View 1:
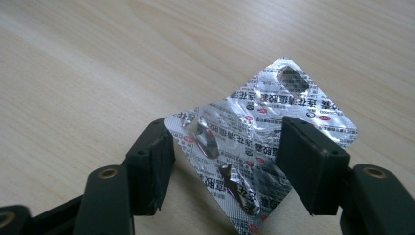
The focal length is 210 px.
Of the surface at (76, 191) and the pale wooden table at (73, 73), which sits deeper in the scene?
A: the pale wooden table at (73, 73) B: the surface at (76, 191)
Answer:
A
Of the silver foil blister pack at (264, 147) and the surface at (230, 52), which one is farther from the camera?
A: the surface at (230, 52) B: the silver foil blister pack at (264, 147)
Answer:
A
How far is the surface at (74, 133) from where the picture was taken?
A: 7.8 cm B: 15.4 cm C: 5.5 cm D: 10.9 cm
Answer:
D
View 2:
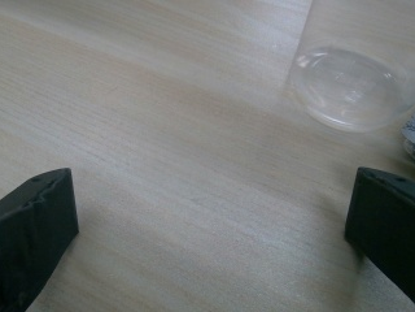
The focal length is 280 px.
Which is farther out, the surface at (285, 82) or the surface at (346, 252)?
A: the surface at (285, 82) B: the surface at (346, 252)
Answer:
A
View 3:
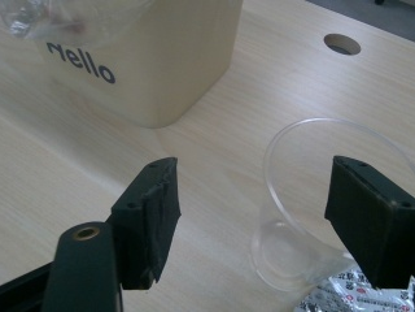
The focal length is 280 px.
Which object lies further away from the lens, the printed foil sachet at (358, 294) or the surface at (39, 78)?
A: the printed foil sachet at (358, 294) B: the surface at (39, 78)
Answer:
B
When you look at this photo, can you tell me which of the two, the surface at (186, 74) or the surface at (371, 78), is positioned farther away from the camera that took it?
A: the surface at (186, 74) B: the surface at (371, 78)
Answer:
B
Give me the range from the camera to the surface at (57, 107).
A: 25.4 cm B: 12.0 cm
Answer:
A
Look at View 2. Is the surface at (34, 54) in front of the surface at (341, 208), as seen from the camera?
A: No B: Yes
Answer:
A
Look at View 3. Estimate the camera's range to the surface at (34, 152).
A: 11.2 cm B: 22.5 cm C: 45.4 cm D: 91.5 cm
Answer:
B
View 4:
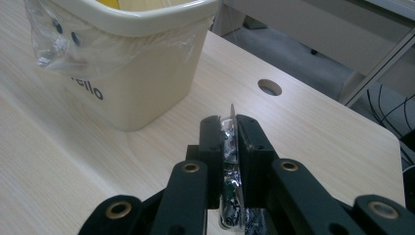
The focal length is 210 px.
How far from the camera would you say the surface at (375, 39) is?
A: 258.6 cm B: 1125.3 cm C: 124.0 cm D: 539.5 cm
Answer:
C
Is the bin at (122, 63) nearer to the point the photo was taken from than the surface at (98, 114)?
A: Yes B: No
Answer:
A
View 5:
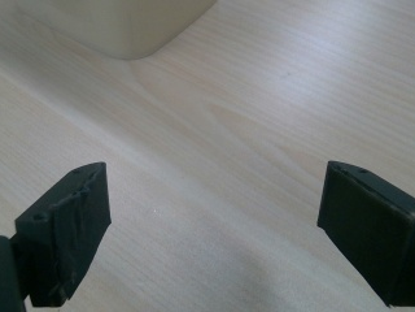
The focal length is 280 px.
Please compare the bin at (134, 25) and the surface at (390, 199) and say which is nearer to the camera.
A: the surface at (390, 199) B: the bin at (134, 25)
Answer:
A
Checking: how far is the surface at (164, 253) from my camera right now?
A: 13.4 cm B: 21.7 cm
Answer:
A
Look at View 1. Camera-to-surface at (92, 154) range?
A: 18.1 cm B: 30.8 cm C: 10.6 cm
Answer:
C
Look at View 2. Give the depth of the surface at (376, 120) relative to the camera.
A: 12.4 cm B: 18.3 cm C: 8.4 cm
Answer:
A
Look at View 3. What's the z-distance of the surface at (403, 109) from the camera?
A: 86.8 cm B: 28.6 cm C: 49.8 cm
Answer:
B
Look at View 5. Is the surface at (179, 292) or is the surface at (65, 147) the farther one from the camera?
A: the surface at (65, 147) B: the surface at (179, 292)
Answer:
A
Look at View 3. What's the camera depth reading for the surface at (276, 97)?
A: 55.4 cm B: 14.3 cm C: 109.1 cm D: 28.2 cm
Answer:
D
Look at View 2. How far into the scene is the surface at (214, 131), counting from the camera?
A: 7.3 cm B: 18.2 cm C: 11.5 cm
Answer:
C
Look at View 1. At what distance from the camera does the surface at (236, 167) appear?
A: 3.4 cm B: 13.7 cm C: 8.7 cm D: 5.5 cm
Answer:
C
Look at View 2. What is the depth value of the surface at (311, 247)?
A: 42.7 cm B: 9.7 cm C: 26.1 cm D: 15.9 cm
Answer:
B
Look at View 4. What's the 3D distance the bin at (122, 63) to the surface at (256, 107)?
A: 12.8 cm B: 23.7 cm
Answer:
B
